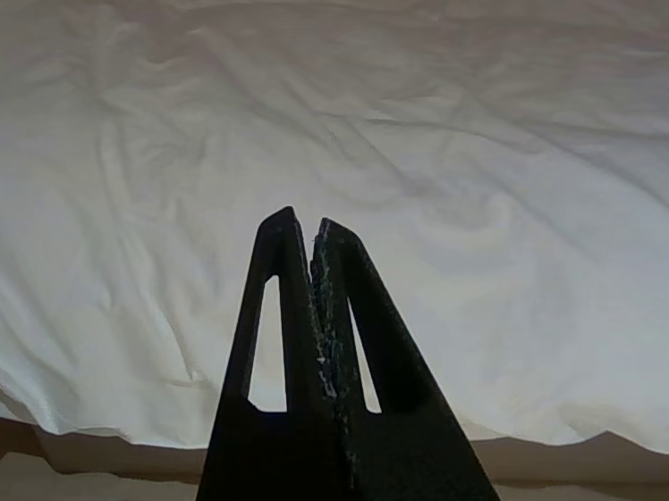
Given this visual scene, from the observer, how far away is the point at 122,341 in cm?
45.7

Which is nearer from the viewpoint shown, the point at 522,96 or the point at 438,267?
the point at 438,267

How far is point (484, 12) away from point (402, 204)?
39.6 cm

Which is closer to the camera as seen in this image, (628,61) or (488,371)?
(488,371)

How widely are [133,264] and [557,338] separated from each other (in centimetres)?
34.4

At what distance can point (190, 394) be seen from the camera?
485mm

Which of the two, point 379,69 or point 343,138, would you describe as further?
point 379,69

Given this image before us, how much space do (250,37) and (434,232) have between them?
305 mm

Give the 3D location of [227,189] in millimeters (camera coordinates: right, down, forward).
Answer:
(-86, -48, 458)

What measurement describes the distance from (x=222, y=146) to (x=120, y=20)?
0.833ft

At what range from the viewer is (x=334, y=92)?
0.536 metres

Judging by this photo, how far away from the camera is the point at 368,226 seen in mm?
456

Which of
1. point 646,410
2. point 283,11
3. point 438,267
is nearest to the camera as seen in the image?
point 438,267

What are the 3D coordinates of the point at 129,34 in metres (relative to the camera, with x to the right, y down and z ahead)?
(-0.214, -0.226, 0.585)

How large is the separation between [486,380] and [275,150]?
0.849 feet

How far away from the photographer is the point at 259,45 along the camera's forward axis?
0.593 meters

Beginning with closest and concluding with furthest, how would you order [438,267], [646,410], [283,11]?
[438,267]
[646,410]
[283,11]

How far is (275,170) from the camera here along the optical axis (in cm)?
46.5

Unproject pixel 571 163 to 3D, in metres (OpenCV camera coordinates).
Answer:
(0.189, -0.070, 0.490)

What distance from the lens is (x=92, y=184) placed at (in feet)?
1.477

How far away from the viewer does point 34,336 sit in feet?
1.470

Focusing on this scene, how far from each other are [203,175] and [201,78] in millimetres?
117

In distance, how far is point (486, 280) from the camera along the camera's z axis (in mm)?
469
